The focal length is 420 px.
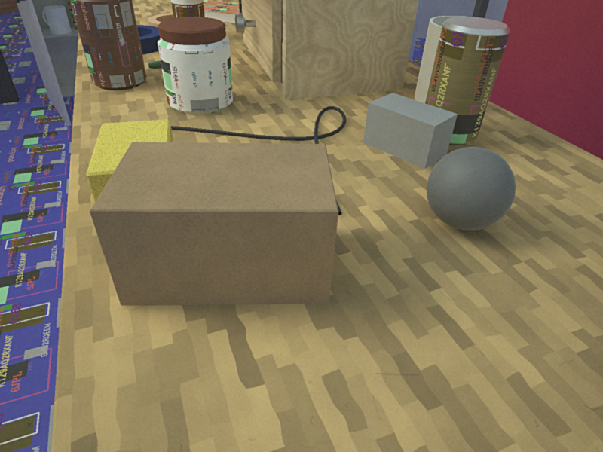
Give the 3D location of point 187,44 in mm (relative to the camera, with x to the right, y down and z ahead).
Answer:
(-127, -202, 472)

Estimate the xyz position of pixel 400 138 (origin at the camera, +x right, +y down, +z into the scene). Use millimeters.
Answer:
(103, -90, 439)

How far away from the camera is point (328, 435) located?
0.213 m

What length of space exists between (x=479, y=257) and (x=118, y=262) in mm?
257

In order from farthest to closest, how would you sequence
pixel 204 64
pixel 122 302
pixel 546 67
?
pixel 546 67 > pixel 204 64 > pixel 122 302

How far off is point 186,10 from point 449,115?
52.6 cm

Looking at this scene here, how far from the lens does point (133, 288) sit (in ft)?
0.872

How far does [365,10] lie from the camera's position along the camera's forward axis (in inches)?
21.04

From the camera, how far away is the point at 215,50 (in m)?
0.483

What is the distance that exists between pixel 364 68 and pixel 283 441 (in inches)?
19.74

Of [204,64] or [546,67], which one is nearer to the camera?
[204,64]

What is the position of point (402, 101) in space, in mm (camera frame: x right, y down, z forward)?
(109, -134, 454)

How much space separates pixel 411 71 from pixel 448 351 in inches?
21.76

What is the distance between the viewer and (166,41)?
47.6 centimetres

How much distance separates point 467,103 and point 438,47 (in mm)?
67

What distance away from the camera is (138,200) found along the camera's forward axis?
0.780 feet

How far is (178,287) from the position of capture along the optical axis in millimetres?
267

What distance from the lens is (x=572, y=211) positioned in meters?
0.381

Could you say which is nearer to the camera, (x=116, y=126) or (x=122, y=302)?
(x=122, y=302)

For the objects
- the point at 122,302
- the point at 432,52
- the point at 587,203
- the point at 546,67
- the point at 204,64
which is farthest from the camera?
the point at 546,67

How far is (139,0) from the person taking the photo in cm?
108.4

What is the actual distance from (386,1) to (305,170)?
37.9 cm

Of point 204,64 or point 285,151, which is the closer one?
point 285,151
